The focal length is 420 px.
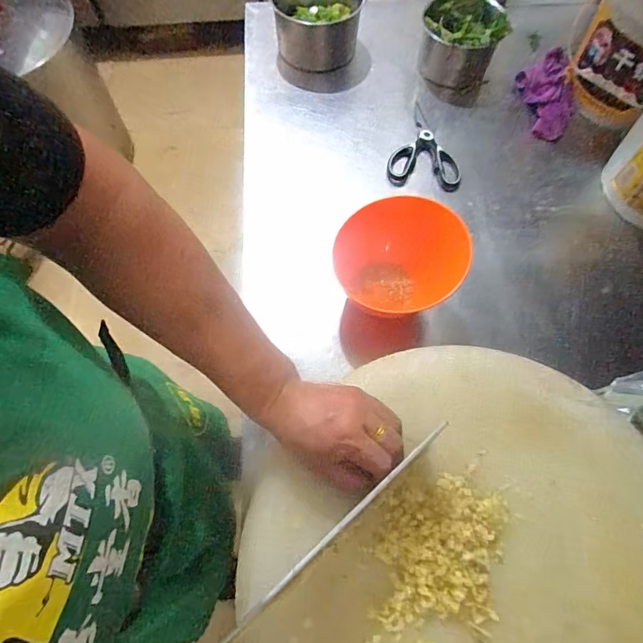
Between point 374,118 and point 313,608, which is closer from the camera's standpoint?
point 313,608

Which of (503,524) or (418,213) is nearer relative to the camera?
(503,524)

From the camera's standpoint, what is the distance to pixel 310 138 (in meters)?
0.80

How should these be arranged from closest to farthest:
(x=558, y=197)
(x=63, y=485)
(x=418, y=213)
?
(x=63, y=485) → (x=418, y=213) → (x=558, y=197)

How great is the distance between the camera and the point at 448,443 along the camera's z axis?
407 millimetres

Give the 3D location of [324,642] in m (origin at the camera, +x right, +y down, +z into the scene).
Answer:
(0.003, 0.261, 0.345)

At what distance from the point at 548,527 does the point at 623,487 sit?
8.5 centimetres

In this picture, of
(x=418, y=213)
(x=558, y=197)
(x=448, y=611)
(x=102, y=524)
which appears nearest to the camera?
(x=102, y=524)

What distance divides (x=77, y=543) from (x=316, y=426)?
18.1 centimetres

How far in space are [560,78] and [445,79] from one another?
203 millimetres

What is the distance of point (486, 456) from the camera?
1.332 feet

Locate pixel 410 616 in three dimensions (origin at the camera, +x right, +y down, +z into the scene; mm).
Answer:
(73, 244, 351)

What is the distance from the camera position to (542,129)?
746 millimetres

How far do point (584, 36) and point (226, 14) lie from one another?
150.7cm

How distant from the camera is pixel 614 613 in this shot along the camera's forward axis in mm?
353

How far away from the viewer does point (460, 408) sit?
0.42m

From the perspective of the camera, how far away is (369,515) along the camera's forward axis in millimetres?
380

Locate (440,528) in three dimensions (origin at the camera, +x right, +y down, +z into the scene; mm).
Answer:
(103, 179, 368)

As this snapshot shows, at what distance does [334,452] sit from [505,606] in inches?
7.74

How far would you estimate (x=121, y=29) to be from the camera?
183.1 cm

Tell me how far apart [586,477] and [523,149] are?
1.878 feet

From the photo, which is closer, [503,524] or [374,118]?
[503,524]

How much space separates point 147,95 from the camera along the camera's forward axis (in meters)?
2.00
